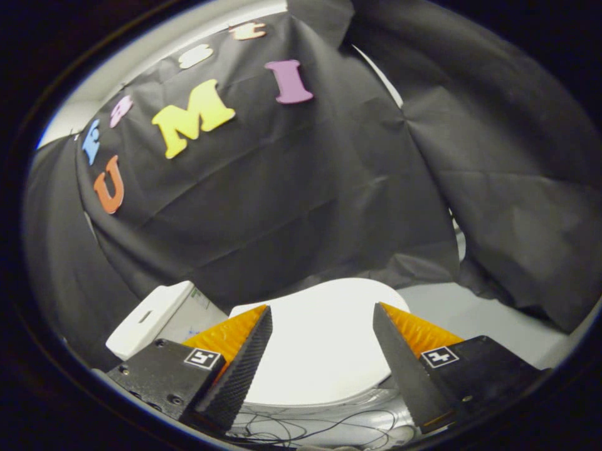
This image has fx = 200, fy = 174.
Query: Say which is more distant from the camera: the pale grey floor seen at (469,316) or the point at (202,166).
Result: point at (202,166)
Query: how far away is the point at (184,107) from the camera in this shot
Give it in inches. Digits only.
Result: 27.5
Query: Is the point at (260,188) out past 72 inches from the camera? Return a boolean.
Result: false
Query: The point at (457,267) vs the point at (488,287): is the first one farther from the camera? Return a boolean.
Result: true
